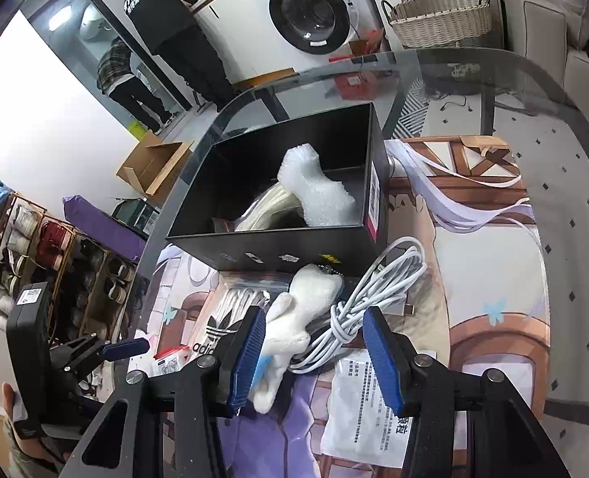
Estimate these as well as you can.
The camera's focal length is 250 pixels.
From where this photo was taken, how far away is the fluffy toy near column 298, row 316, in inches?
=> 6.3 in
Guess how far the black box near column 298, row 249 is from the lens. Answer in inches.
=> 6.4 in
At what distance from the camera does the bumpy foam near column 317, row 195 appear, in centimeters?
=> 18.6 cm
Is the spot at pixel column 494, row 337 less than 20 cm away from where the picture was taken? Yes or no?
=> Yes
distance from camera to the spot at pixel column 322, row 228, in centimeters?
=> 13.4 cm
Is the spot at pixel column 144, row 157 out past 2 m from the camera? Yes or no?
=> No
